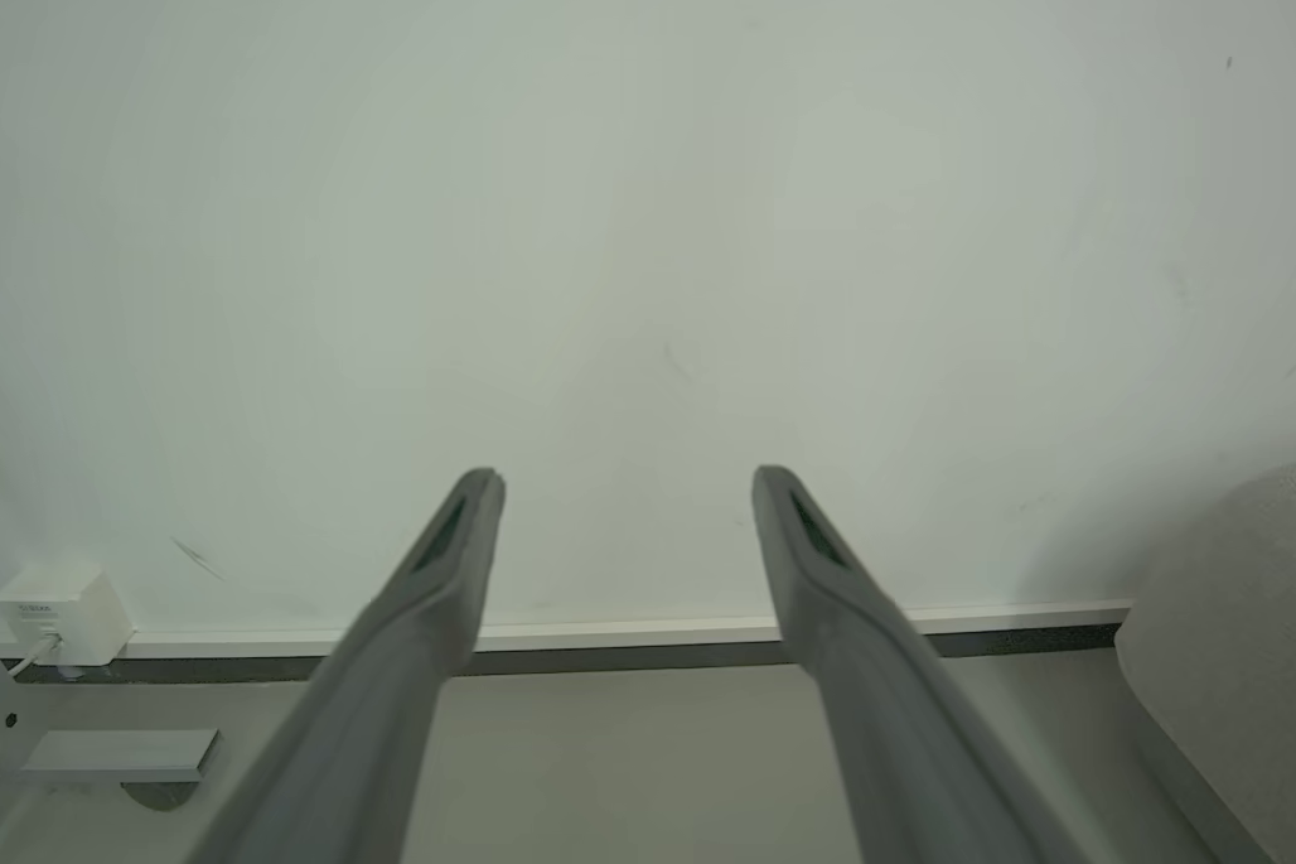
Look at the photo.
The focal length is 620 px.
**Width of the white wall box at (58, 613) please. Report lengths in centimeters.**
~10.2 centimeters.

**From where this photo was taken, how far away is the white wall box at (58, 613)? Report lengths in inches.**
~22.2 inches.

